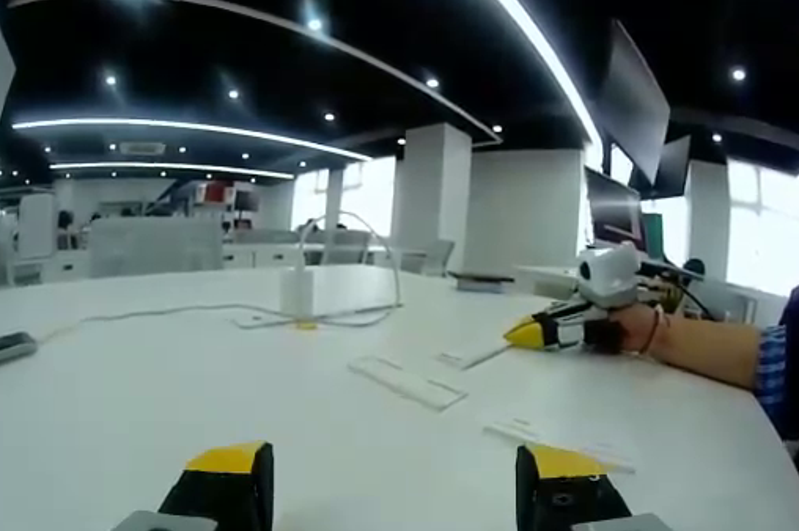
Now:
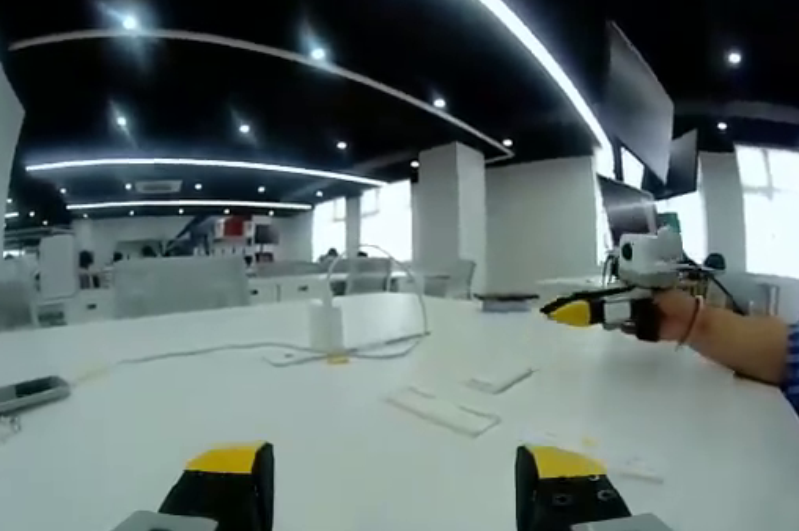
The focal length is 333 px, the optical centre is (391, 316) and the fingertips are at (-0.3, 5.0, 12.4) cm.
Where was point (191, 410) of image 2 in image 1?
[156, 370]
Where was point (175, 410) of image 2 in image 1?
[141, 370]
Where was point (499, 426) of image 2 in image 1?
[465, 400]
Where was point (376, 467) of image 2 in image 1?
[339, 436]
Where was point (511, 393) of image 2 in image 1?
[481, 370]
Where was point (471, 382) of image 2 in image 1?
[440, 356]
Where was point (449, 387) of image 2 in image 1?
[418, 360]
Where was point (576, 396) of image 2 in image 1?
[547, 380]
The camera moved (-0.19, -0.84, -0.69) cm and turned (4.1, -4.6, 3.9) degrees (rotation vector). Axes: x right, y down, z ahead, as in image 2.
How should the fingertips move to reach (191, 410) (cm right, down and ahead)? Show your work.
In image 1: (156, 370)
Lens distortion: too large to triangulate
Depth: about 27.1 cm
Right of the camera: about -19.5 cm
Down from the camera: about 9.2 cm
From the fingertips = (right, down, depth) - fingertips = (-19.5, 9.2, 27.1) - (-0.3, 5.0, 12.4) = (-19.2, 4.2, 14.7) cm
If I closed now, would that point be between the fingertips? no
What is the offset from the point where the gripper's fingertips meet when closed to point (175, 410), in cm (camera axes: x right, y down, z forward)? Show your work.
In image 1: (141, 370)
Lens distortion: too large to triangulate
Depth: about 26.7 cm
Right of the camera: about -21.3 cm
Down from the camera: about 9.3 cm
From the fingertips = (right, down, depth) - fingertips = (-21.3, 9.3, 26.7) - (-0.3, 5.0, 12.4) = (-21.0, 4.3, 14.3) cm
If I closed now, would that point be between the fingertips? no
